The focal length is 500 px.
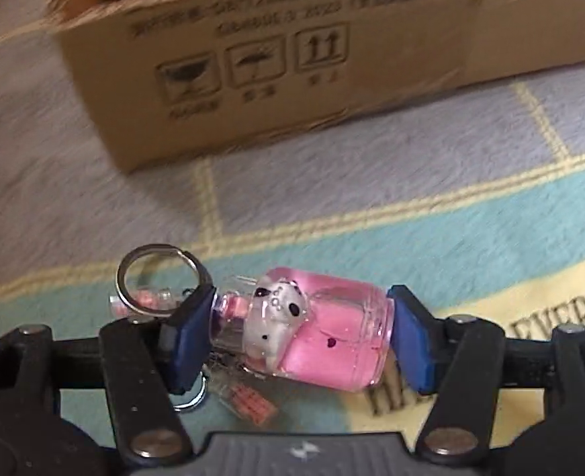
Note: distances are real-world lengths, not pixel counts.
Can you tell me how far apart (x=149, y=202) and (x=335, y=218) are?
72mm

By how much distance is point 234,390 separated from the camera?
15.5 cm

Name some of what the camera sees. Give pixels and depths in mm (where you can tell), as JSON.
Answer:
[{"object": "pink bottle-shaped keychain", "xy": [311, 333], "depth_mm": 134}, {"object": "cardboard box", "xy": [362, 43], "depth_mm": 170}, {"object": "metal ring", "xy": [154, 275]}]

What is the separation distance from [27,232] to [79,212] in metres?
0.024

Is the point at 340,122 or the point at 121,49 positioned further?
the point at 340,122

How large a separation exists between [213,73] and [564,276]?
5.84 inches

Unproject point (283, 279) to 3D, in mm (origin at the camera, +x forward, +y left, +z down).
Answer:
(137, 3, 11)

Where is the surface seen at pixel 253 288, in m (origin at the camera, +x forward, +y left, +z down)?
(0.137, 0.011, 0.014)

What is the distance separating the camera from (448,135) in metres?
0.203

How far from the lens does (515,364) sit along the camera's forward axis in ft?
0.299

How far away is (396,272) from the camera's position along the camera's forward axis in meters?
0.175

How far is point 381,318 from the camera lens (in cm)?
13.4

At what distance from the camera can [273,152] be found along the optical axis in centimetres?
20.0

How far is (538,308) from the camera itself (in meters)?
0.165

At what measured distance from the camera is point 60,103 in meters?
0.211

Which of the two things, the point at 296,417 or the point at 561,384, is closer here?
the point at 561,384

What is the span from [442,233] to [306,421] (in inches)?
3.30

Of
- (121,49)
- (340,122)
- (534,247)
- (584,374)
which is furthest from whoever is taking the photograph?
(340,122)
